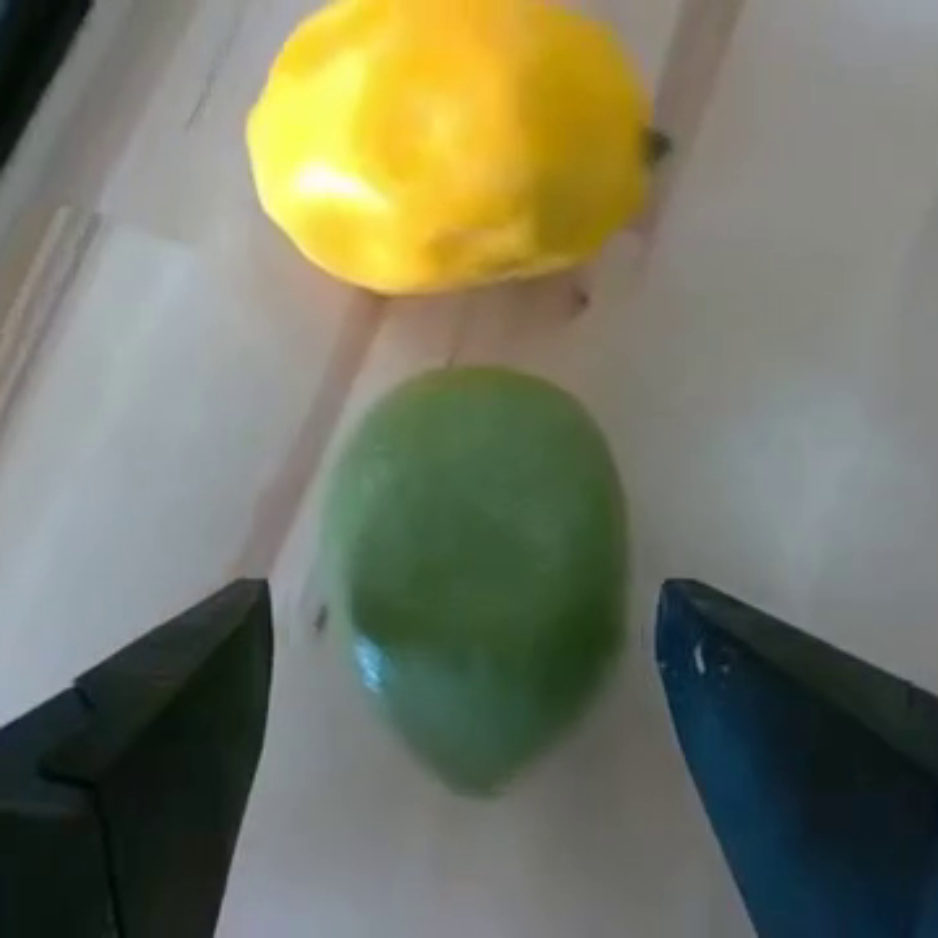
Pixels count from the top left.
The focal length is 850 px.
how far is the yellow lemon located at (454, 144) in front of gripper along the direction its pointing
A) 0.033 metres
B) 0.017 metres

A

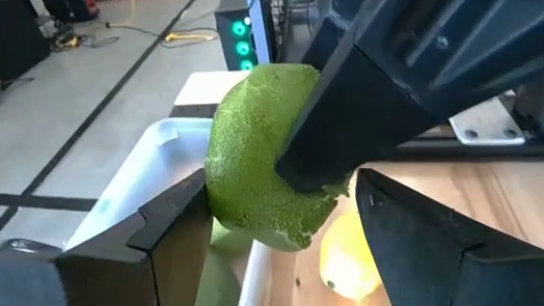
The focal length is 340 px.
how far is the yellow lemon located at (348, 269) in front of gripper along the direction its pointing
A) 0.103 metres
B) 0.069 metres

B

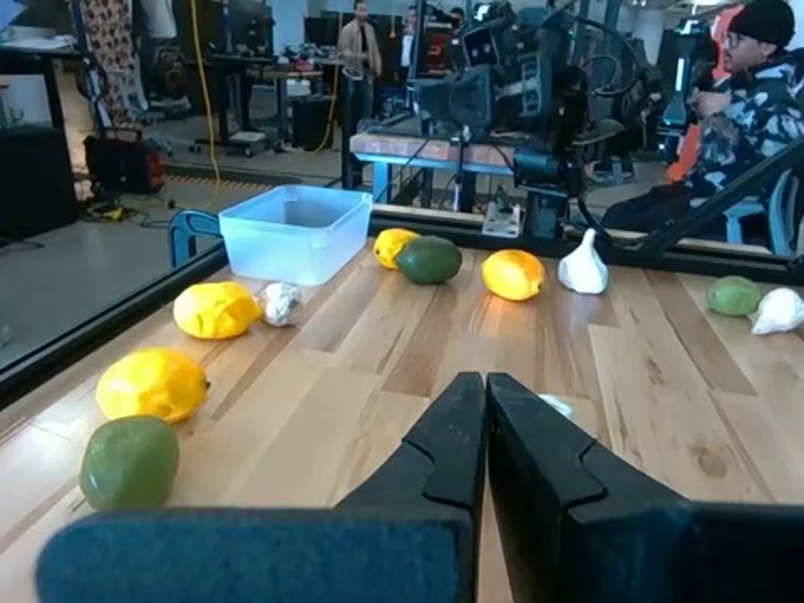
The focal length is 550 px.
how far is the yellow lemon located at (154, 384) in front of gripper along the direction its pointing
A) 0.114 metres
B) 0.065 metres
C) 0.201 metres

C

